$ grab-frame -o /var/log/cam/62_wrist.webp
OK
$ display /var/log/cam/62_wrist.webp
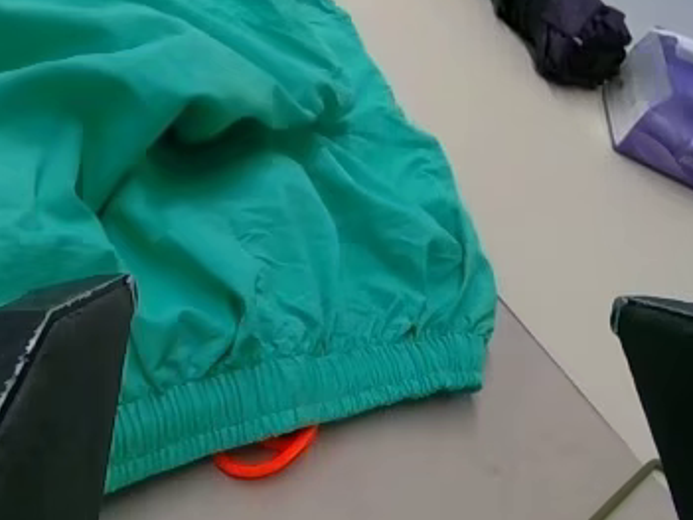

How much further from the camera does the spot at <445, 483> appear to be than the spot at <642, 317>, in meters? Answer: 0.206
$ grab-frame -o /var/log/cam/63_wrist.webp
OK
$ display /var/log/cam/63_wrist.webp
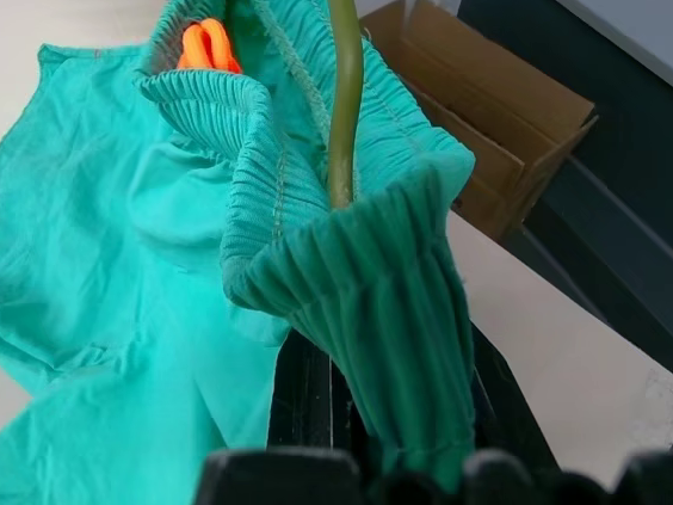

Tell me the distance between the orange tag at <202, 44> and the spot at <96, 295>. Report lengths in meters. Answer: 0.186
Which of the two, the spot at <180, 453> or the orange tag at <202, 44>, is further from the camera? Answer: spot at <180, 453>
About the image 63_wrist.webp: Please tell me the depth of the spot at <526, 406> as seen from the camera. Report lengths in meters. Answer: 0.065
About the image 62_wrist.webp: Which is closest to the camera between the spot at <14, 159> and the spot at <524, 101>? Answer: spot at <14, 159>
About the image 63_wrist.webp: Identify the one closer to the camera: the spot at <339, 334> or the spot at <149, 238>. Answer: spot at <339, 334>
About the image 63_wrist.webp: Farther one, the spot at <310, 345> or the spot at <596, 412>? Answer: spot at <596, 412>
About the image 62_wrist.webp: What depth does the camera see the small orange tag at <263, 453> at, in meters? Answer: 0.274
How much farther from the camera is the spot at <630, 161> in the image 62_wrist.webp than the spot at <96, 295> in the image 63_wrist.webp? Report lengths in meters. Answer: 0.295
